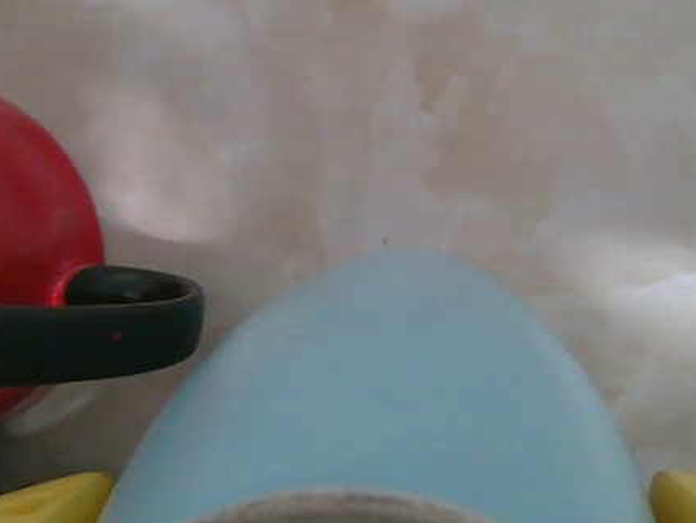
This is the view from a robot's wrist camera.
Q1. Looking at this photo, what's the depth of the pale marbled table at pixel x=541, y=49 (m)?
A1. 0.144m.

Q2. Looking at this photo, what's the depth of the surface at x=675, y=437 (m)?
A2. 0.148m.

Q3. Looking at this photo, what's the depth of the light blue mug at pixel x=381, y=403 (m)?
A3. 0.071m.

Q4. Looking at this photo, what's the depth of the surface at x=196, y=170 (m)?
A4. 0.156m.

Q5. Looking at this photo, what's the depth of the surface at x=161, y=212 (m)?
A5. 0.157m.

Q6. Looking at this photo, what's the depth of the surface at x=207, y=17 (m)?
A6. 0.152m.

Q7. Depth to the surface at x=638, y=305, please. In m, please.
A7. 0.146m.

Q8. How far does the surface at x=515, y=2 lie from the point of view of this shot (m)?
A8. 0.144m.

